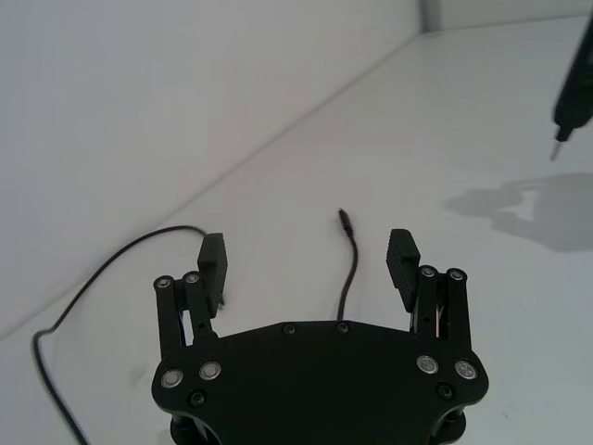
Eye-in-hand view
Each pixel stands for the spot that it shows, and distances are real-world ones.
Straight-line distance, pixel (525, 55) to pixel (428, 48): 21.7 cm.
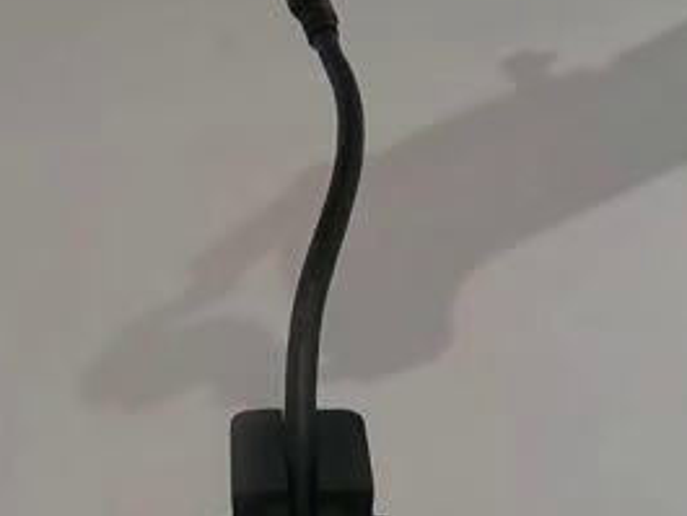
Straight-line distance, pixel (364, 270) to pixel (314, 102): 10.0 cm.
